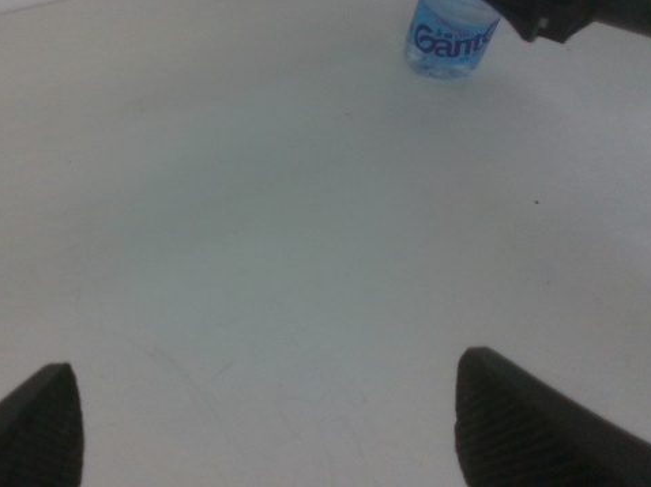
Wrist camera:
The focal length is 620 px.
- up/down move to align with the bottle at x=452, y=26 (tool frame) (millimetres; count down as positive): -57
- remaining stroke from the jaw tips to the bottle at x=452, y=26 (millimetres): 397
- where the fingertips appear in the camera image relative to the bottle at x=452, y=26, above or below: below
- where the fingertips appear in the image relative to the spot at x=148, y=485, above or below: above
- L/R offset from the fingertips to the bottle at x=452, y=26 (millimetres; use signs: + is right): +146
